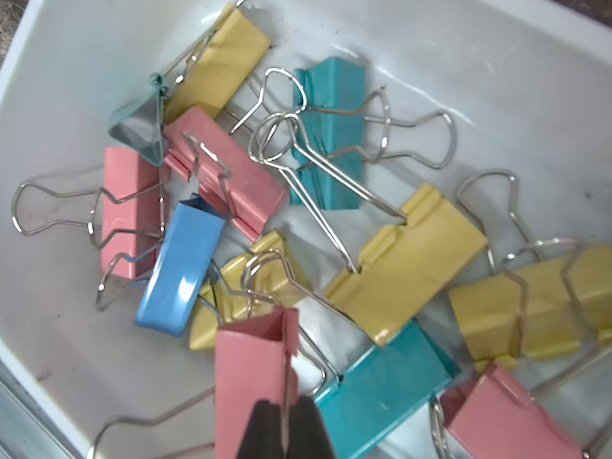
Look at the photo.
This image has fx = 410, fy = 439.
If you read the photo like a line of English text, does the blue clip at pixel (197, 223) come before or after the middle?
before
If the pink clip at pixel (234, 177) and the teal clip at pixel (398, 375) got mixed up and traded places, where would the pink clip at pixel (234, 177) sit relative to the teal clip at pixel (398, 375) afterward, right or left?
right
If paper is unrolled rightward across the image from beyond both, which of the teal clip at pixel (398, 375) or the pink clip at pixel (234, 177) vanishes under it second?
the teal clip
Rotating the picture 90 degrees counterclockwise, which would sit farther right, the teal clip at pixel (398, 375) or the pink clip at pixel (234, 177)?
the teal clip
